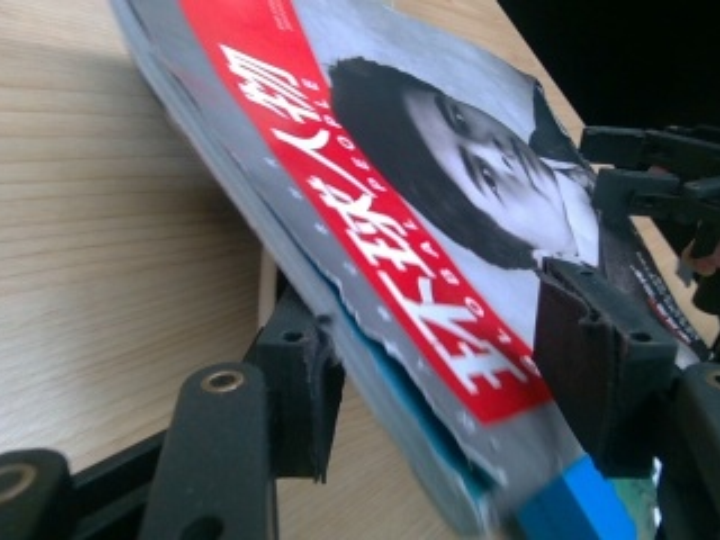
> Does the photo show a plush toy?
No.
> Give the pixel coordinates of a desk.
(50,259)
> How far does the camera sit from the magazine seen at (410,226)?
The magazine seen at (410,226) is at a depth of 15.5 cm.
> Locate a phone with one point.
No phone in view, so I can't say.
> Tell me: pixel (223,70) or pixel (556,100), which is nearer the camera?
Comparing pixel (223,70) with pixel (556,100), the nearer to the camera is pixel (223,70).
